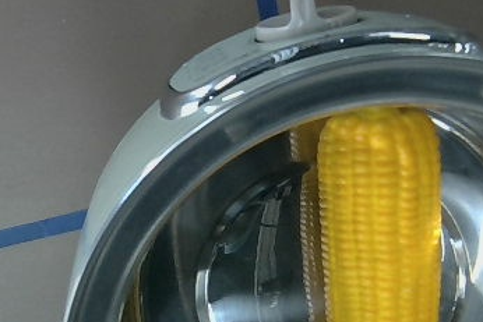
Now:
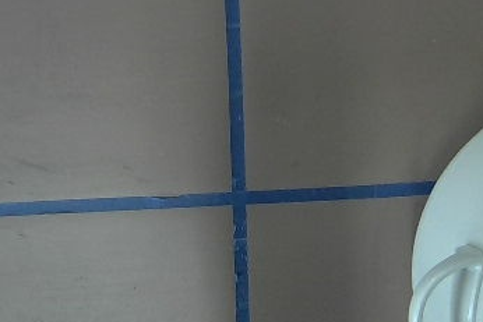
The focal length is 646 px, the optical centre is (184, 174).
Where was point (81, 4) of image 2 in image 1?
out of view
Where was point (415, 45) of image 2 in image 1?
[40, 30]
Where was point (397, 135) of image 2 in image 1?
[51, 153]
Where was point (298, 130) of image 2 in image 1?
out of view
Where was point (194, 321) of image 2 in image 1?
out of view
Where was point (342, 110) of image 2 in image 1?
out of view
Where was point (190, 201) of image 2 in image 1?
out of view
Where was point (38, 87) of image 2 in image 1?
out of view
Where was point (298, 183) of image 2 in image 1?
out of view
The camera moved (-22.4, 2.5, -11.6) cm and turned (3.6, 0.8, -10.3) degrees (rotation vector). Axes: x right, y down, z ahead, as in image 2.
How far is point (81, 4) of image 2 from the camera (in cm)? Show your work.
Same point in image 1: out of view, so can't triangulate
Depth by eye ~ 44.2 cm
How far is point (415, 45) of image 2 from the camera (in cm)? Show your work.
Same point in image 1: (40, 30)
Lens distortion: small
Without the rotation = (40, 30) rotated by (-3.6, -0.8, 10.3) degrees = (57, 48)
Parallax in x = 57 - 415 = -358 px
Pixels from centre = 57 - 184 = -127 px
Depth = (focal length * move right - pixels from centre * move ahead) / parallax = (646 * (-22.4) - (-127) * (-11.6)) / (-358) = (-14470.4 - 1473.2) / (-358) = -15943.6 / (-358) = 44.5 cm
